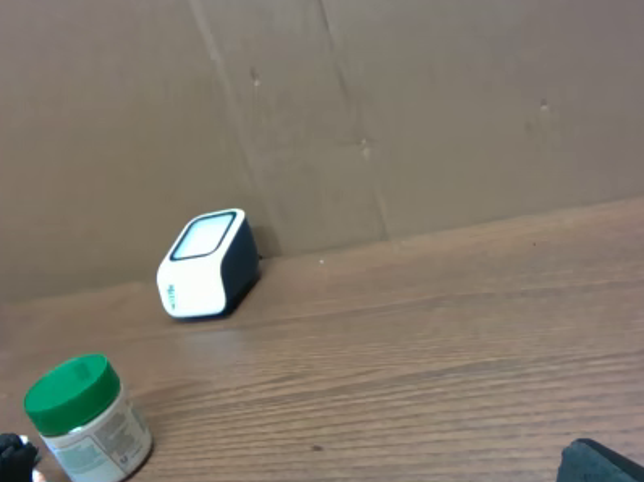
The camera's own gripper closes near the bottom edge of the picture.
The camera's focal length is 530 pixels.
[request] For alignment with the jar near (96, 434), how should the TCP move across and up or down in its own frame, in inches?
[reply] Left 6.1 inches, down 7.5 inches.
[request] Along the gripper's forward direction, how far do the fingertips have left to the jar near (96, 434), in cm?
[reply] 21.9 centimeters.
